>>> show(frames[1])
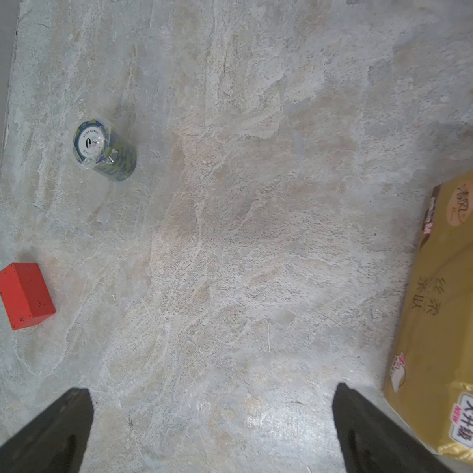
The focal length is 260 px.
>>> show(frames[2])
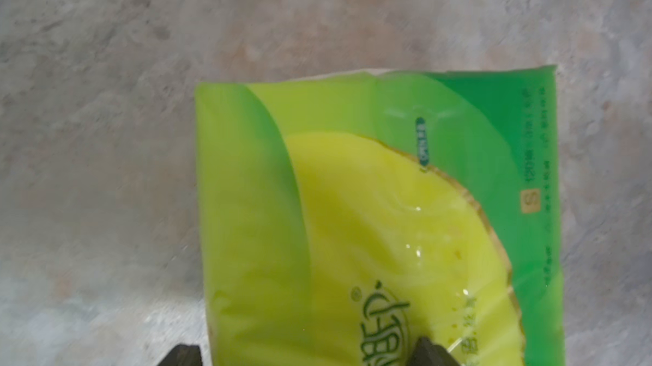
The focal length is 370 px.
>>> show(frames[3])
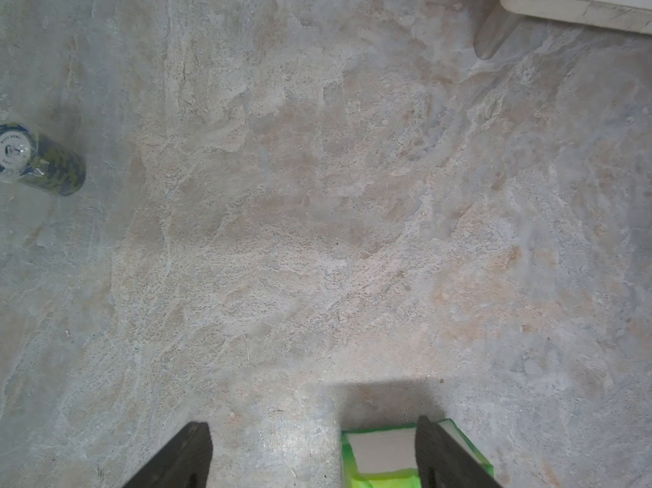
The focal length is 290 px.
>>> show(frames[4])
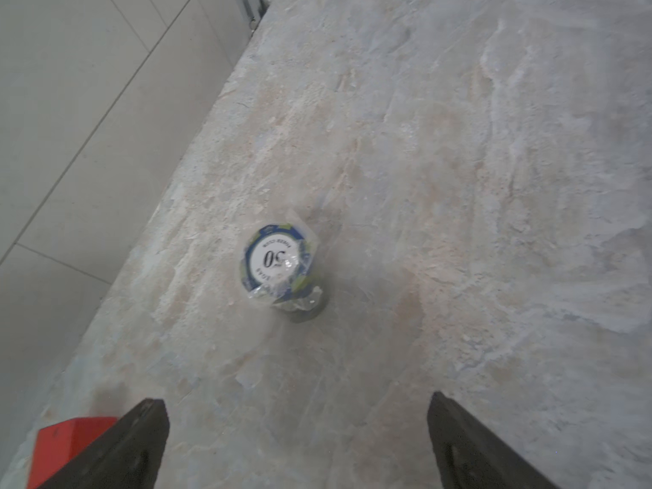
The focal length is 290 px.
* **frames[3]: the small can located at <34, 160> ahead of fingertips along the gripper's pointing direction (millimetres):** 156
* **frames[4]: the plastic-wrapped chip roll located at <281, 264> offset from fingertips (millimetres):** left 10, up 17 and forward 57
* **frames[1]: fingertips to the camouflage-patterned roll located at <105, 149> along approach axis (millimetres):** 175
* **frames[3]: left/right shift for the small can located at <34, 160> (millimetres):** left 202
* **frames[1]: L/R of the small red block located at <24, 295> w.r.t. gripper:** left
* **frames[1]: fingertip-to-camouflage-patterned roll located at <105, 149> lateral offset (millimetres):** left 93
